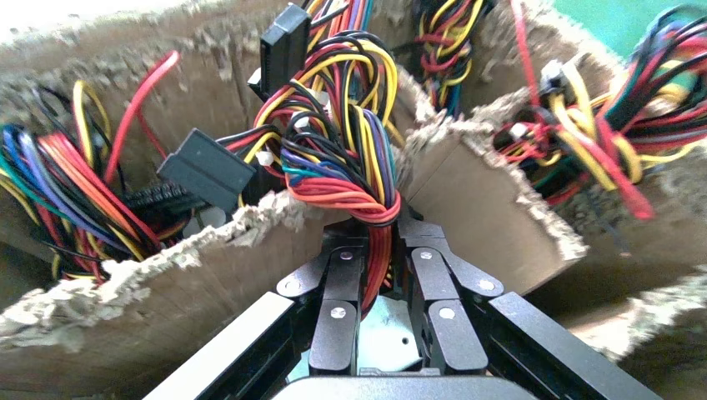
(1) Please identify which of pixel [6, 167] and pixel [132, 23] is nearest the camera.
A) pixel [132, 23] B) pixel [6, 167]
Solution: B
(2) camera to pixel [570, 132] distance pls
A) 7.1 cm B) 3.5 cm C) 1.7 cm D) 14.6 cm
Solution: D
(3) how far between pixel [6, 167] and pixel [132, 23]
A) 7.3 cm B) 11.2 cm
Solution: A
